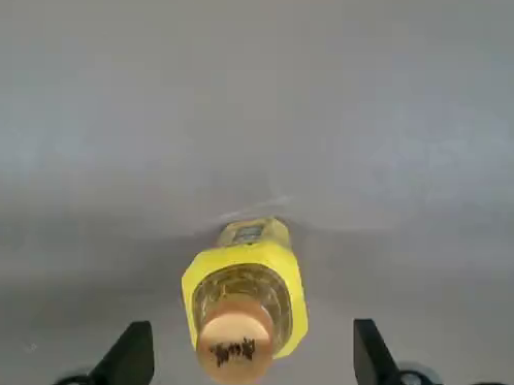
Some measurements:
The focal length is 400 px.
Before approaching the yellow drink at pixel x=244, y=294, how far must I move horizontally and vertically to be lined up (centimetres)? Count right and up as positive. -0.5, 1.2
